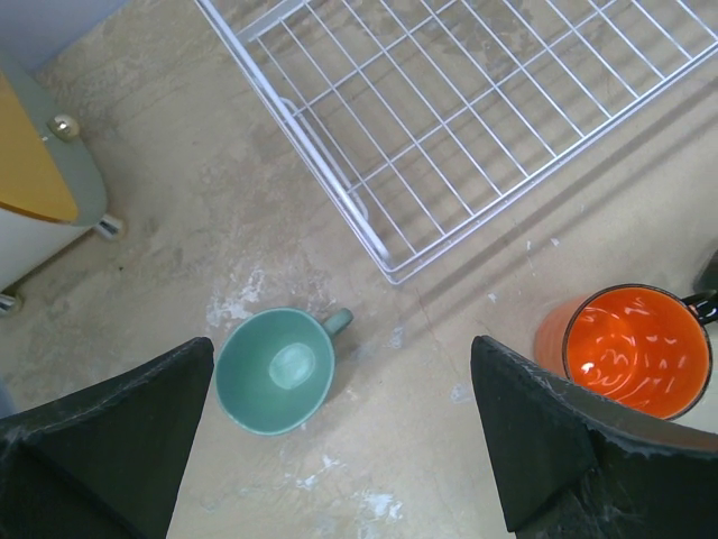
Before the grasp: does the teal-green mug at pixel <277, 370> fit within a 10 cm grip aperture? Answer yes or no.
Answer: Yes.
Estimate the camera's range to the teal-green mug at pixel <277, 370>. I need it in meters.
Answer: 0.375
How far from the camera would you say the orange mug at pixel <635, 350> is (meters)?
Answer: 0.338
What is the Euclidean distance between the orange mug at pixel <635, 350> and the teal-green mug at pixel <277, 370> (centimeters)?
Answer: 29.0
